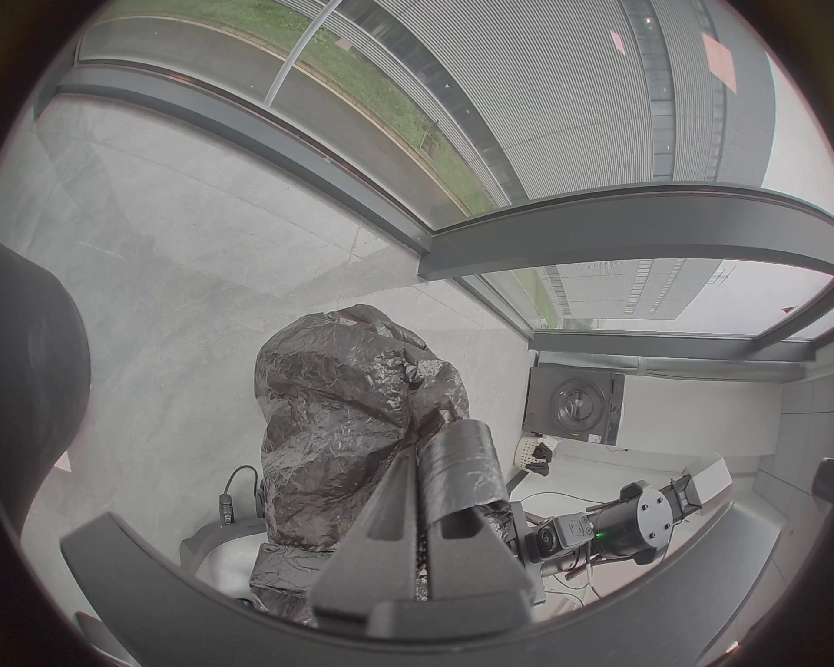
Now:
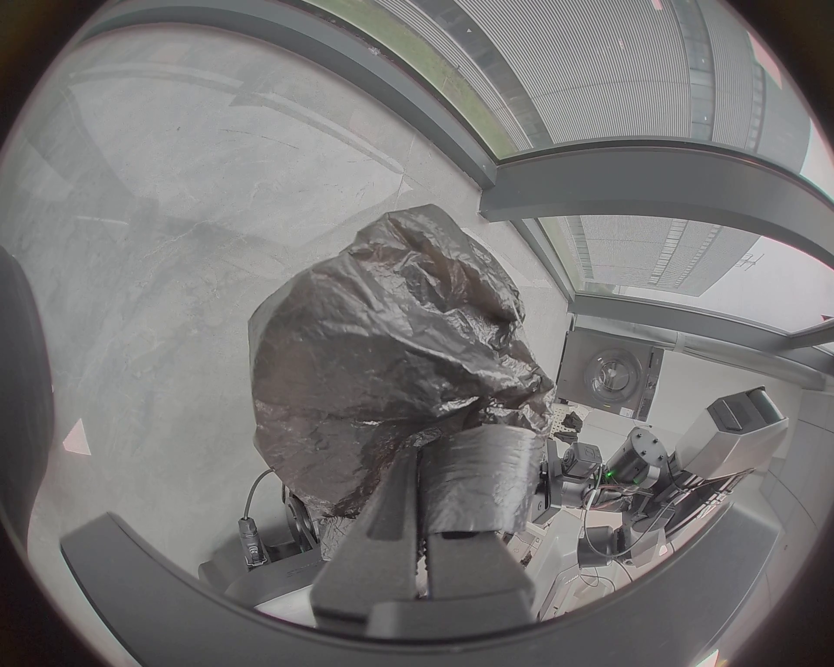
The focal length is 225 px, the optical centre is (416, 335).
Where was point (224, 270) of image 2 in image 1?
[226, 323]
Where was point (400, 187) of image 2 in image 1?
[349, 260]
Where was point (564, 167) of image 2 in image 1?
[479, 235]
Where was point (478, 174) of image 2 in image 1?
[415, 245]
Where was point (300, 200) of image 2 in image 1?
[276, 278]
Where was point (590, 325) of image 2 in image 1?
[552, 359]
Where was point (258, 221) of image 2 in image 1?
[249, 292]
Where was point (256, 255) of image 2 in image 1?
[247, 314]
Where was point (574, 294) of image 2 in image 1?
[533, 332]
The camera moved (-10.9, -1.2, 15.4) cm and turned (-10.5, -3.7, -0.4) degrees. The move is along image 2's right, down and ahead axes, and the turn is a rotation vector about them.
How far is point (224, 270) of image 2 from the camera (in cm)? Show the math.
Match in image 1: (226, 323)
Lens distortion: too large to triangulate
Depth by eye ≈ 22.6 cm
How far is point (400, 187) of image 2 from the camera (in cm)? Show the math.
Match in image 1: (349, 260)
Lens distortion: too large to triangulate
Depth by eye ≈ 36.2 cm
